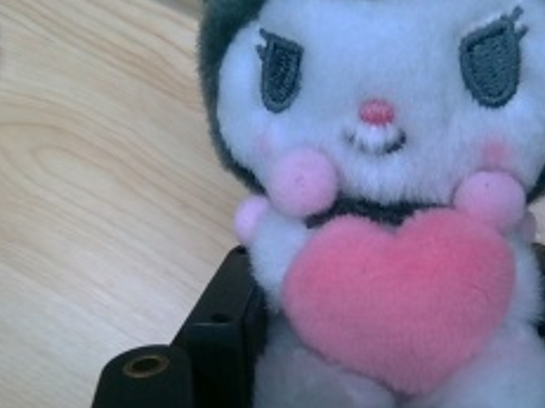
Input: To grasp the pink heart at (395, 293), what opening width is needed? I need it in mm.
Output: Roughly 29 mm.
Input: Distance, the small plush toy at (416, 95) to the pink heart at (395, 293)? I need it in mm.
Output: Roughly 28 mm.
